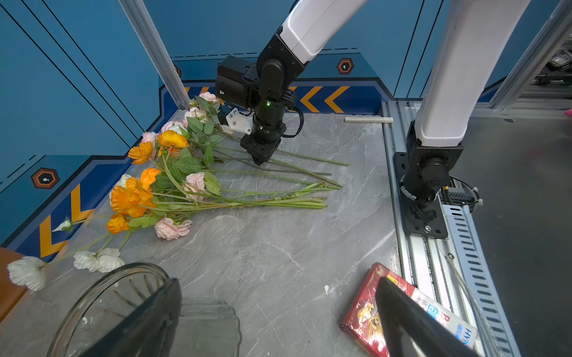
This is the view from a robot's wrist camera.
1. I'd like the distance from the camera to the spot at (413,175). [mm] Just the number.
383
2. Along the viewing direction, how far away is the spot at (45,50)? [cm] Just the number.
42.9
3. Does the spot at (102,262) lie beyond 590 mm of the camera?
no
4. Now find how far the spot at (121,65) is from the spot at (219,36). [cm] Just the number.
29.4
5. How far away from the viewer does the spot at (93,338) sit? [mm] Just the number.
174
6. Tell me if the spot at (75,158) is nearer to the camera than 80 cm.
yes
